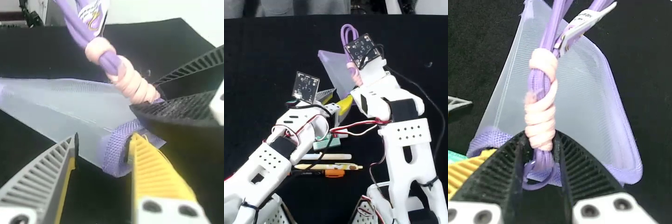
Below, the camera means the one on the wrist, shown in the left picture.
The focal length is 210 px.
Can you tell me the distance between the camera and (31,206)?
7.9 centimetres

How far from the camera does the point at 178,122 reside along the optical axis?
90mm

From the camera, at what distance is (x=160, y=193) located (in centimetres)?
8.3

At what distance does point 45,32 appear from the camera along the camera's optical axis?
43.2 centimetres

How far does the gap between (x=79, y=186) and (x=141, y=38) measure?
398 millimetres

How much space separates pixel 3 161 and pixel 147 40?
422mm

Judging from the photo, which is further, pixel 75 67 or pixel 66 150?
pixel 75 67

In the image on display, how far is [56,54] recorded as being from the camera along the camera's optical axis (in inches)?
15.58

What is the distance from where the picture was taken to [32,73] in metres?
0.345

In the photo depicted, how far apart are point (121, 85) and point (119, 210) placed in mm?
170

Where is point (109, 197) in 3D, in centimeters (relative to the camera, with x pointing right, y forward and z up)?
(-0.3, 24.9, -9.9)

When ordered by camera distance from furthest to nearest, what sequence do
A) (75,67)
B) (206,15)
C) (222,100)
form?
(206,15) > (75,67) > (222,100)

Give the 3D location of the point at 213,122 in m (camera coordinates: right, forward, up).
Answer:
(0.034, 0.075, -0.004)

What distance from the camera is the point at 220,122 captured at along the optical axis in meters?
0.070

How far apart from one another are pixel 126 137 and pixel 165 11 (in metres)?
0.649

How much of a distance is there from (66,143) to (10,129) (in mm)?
185

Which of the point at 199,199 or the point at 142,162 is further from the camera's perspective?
the point at 199,199

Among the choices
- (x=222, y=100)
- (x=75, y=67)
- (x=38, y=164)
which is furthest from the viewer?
(x=75, y=67)

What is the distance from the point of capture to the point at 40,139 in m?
0.274

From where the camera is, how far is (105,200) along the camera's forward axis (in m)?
0.246

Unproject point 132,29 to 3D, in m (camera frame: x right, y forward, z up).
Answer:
(0.051, 0.537, 0.209)

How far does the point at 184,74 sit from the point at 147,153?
50 mm

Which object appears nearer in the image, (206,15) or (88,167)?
(88,167)
